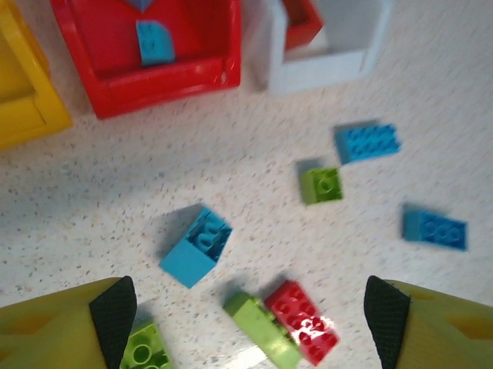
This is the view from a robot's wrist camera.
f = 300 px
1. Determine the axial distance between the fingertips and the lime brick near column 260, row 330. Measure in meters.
Close to 0.083 meters.
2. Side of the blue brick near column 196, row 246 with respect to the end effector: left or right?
I'd say left.
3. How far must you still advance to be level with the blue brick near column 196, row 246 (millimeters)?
Around 111 millimeters forward.
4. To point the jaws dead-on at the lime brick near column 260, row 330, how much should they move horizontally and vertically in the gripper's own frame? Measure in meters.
The gripper should go 0.008 meters right and 0.128 meters down.
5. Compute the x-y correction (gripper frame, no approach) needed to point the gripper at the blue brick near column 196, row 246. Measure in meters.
Move 0.040 meters left and 0.071 meters down.
